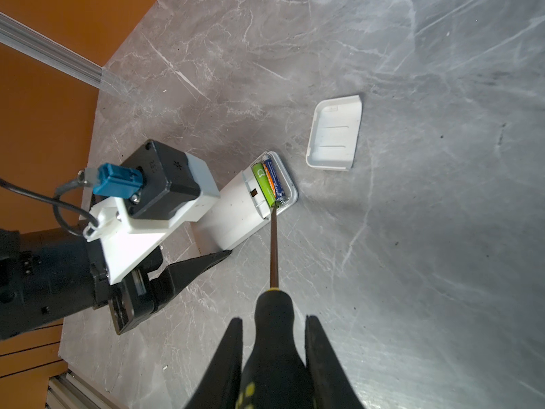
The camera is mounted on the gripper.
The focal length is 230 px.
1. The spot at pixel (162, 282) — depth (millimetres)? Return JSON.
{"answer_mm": 180}
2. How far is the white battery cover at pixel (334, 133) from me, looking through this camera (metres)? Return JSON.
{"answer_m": 0.192}
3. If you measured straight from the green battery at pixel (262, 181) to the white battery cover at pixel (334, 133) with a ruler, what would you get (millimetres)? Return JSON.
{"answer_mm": 74}
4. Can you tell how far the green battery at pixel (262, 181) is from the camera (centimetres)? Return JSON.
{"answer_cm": 20.9}
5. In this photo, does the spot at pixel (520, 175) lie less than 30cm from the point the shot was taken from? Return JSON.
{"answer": true}
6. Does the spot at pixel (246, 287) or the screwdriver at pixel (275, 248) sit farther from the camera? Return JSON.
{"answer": "spot at pixel (246, 287)"}
